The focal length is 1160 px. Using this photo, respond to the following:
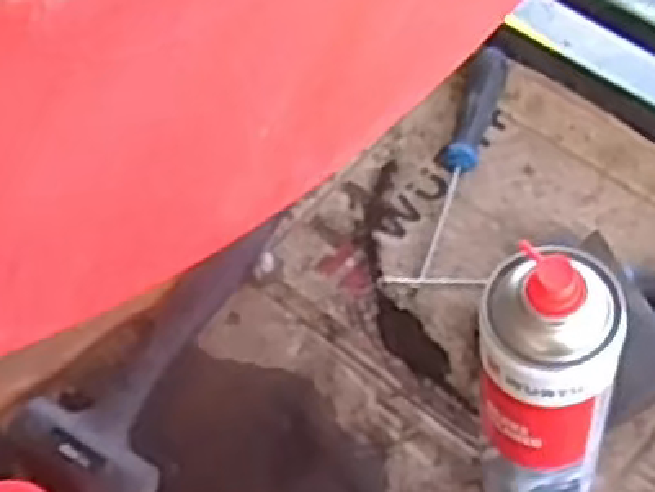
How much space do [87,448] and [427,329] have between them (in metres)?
0.216

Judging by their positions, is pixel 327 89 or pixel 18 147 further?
pixel 327 89

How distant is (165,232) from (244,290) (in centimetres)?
53.6

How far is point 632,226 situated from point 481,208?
10.1 centimetres

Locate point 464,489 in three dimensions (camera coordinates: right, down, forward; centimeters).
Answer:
(7.9, 14.0, 67.1)

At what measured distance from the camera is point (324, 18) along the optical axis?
0.671 feet

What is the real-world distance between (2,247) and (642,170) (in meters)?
0.634

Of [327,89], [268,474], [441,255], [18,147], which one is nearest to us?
[18,147]

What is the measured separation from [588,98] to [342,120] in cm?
59.3

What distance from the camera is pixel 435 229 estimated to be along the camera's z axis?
0.764 meters

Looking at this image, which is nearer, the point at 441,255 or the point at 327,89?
the point at 327,89

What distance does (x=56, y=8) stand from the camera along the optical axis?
0.524ft

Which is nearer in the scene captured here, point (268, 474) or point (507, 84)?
point (268, 474)

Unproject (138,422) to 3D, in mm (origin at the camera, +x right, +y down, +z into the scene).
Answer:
(-113, 106, 712)

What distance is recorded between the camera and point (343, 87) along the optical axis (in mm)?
226

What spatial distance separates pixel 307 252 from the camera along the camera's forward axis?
76.5 cm

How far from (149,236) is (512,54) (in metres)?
0.634

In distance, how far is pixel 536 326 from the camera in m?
0.514

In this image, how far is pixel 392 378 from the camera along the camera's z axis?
0.711 meters

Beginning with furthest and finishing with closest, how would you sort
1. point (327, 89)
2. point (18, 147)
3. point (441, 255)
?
1. point (441, 255)
2. point (327, 89)
3. point (18, 147)

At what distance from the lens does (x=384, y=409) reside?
0.704 m

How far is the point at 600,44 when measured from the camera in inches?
31.64

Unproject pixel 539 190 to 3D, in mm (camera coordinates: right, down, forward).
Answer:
(143, -37, 769)
